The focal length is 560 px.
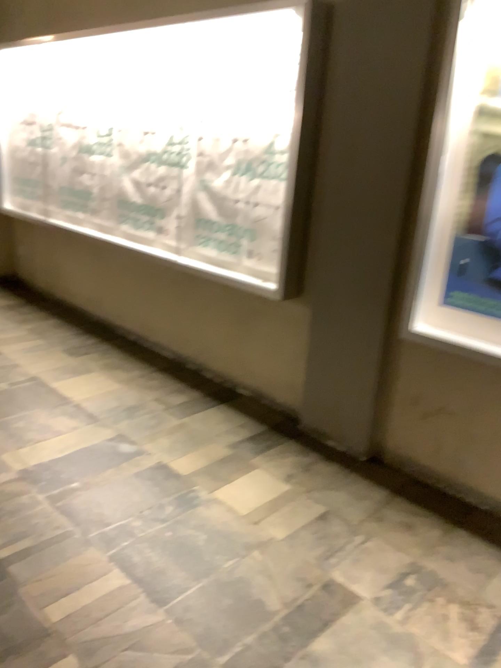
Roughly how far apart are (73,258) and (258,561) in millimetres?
3347

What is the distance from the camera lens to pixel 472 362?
249 centimetres

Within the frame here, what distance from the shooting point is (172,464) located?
281 cm

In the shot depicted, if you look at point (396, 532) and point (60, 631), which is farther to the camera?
point (396, 532)

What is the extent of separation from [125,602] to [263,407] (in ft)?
5.43

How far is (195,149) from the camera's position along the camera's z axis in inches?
137

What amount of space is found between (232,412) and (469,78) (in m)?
2.16

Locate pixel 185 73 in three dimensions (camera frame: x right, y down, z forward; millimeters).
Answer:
(-393, -1549, 3424)

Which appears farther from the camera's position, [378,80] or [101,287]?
[101,287]

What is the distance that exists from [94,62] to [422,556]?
380 centimetres

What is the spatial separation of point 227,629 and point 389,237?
178 centimetres

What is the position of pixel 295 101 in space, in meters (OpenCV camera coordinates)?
(0.23, -1.15, 2.87)

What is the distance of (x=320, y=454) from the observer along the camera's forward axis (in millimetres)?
3025

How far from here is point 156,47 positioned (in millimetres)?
3559

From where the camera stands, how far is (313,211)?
2961 millimetres

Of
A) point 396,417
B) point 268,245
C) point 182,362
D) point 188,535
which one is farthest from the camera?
point 182,362

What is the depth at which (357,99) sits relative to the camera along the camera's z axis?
2607 mm

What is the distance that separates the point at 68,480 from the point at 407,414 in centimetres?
166

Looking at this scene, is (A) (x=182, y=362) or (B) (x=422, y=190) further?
(A) (x=182, y=362)

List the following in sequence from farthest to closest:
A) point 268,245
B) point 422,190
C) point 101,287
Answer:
point 101,287 → point 268,245 → point 422,190

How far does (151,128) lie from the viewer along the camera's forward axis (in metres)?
3.74

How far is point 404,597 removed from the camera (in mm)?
2057

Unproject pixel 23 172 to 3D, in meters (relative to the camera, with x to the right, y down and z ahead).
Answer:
(-2.01, -1.37, 4.98)
